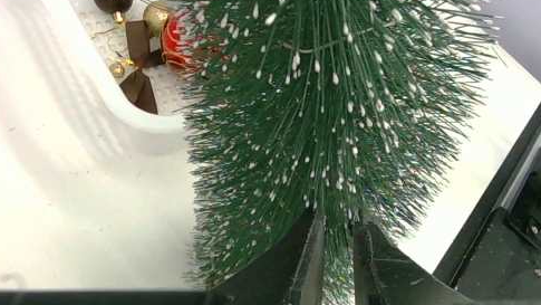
> If the tree were perfectly sharp in this shot, would any blur on the gold ball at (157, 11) come from it being behind the focus or in front of the focus?
Behind the focus.
> If this photo were turned upside down, would the gold ball show up to the right or left of the tree?
Right.
> From the camera's viewpoint, on which side of the gold ball is the tree located: right or left?
Right.
